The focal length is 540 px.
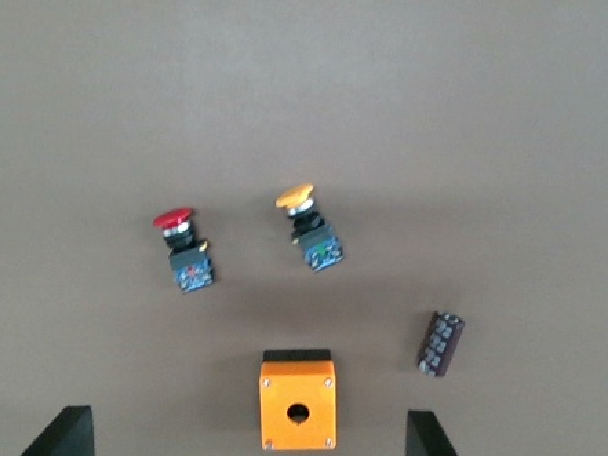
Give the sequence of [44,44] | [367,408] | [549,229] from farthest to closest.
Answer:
[367,408] > [549,229] > [44,44]

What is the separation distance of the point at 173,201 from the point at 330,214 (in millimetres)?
158

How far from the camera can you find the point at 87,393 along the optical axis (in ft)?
1.869

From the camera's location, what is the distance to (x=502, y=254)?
0.549 metres

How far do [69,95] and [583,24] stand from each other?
1.624 ft

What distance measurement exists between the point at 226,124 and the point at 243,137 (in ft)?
0.065

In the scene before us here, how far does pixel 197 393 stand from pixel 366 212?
265 millimetres

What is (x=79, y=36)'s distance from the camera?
0.499m

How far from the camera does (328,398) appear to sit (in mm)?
508

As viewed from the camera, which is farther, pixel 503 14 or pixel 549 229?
pixel 549 229

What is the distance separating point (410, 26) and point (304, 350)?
339mm

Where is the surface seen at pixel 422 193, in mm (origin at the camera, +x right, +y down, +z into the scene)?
(118, -34, 535)

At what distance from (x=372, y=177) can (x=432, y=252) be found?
0.099m

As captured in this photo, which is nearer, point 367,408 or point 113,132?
point 113,132

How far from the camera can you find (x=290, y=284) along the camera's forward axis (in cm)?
55.1

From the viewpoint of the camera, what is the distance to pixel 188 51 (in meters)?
0.504

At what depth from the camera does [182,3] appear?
19.50 inches

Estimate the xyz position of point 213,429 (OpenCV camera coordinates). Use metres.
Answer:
(-0.100, 0.221, 0.581)

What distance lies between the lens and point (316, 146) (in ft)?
1.719

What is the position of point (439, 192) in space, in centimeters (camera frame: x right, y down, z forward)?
(13.4, -3.6, 53.5)

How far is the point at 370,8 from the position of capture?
50.0cm

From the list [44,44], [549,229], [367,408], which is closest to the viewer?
[44,44]

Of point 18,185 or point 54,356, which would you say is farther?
point 54,356
